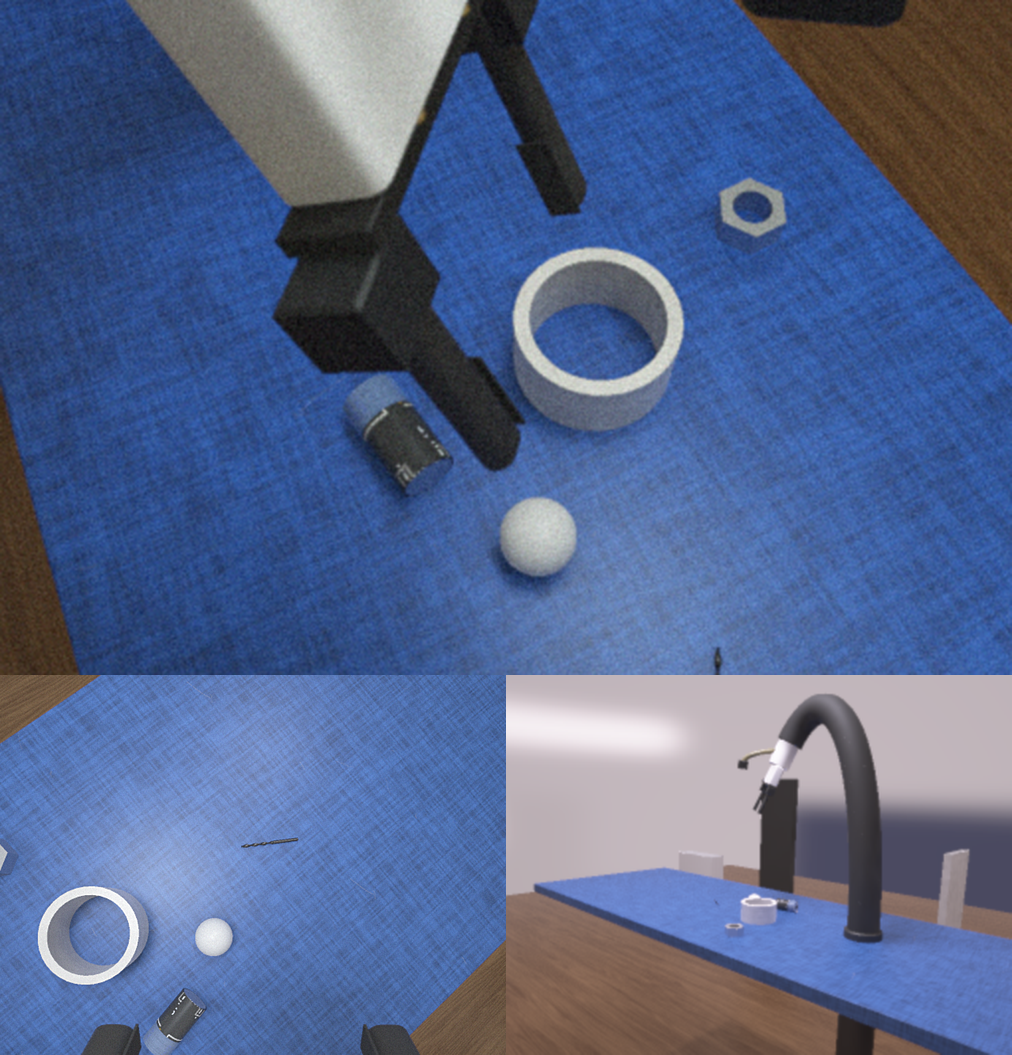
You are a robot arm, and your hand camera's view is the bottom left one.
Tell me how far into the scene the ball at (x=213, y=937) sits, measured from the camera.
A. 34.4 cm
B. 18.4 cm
A
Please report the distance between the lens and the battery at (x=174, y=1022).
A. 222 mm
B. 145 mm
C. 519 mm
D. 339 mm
D
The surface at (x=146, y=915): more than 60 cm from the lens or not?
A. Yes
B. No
B
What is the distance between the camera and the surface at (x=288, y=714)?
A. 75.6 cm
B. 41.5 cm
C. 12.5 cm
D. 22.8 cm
B
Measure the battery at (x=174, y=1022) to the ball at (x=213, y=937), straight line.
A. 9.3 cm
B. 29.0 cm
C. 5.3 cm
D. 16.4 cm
A
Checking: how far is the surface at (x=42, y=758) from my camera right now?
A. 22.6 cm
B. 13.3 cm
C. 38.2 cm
C
